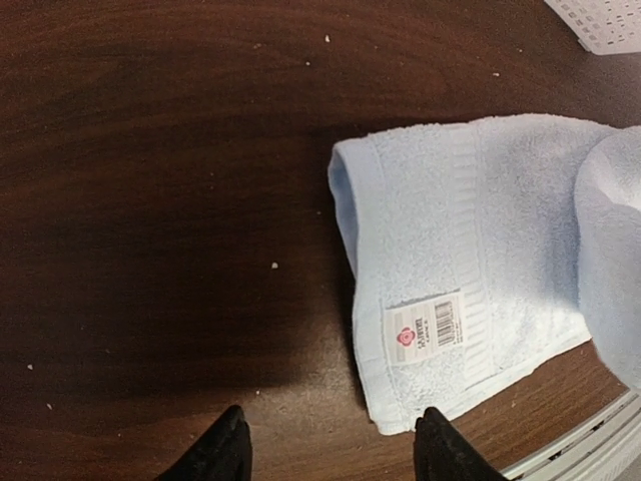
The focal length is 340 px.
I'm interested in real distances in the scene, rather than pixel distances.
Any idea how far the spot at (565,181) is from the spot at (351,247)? 16.9 cm or so.
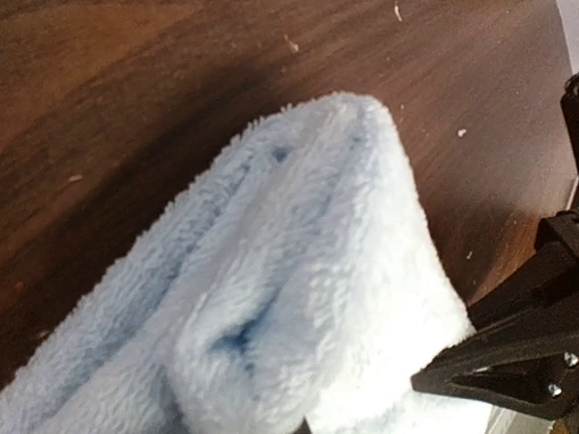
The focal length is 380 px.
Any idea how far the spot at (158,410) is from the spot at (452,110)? 16.9 cm or so.
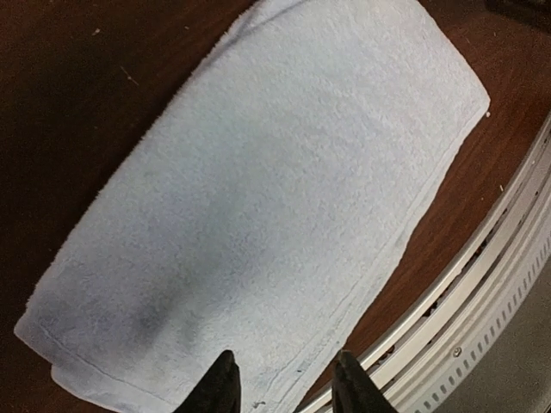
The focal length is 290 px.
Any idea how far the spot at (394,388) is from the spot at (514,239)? 18.4 cm or so.
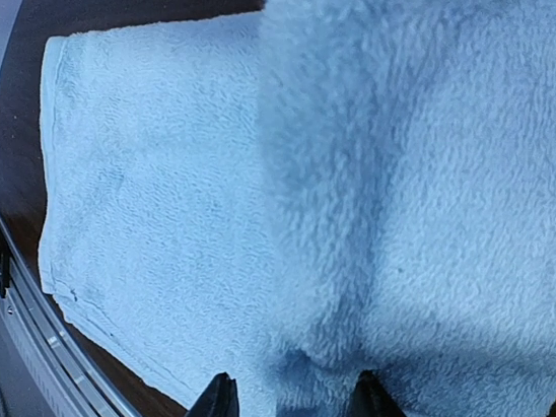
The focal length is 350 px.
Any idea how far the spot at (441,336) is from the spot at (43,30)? 42.5 cm or so.
